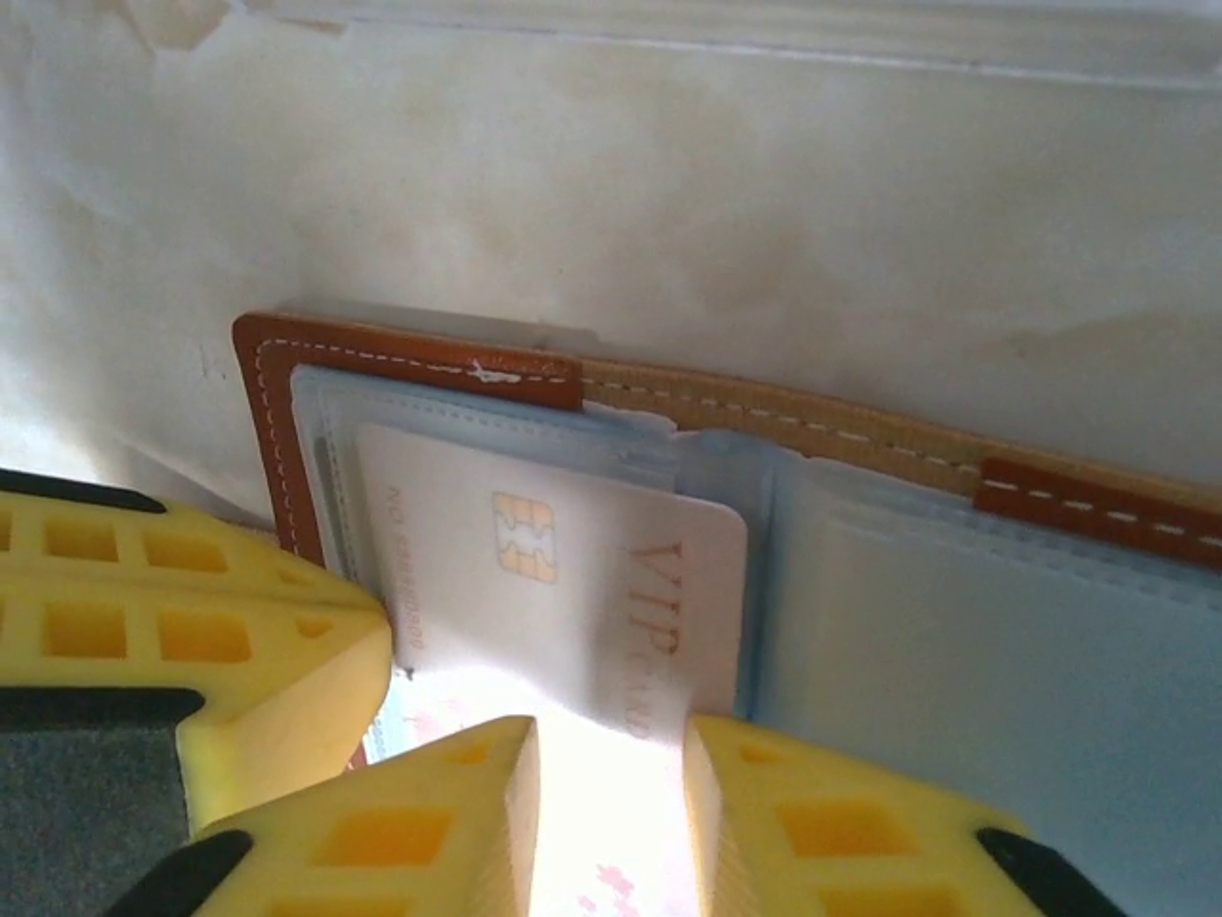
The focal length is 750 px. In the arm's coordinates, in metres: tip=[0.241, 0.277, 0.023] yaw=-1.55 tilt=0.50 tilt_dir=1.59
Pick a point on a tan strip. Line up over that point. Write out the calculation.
Tan strip: pixel (802, 426)
Where the gripper would land: (633, 725)
Error right in the image ≈ 0.015 m
Error up in the image ≈ 0.042 m
Image right, in the arm's axes = (cos(yaw), sin(yaw)) = (cos(-1.55), sin(-1.55)) = (0.021, -1.000)
Image up, in the arm's axes = (-sin(yaw), cos(yaw)) = (1.000, 0.021)
Move = error right × image right + error up × image up = 0.015 × (0.021, -1.000) + 0.042 × (1.000, 0.021) = (0.042, -0.014) m
New position = tip + move = (0.241, 0.277) + (0.042, -0.014) = (0.283, 0.263) m
Distance to move = √(0.042² + (-0.014)²) = 0.044 m
Lined up to begin with (within 0.02 m)? 0.044 ≥ 0.02, so no
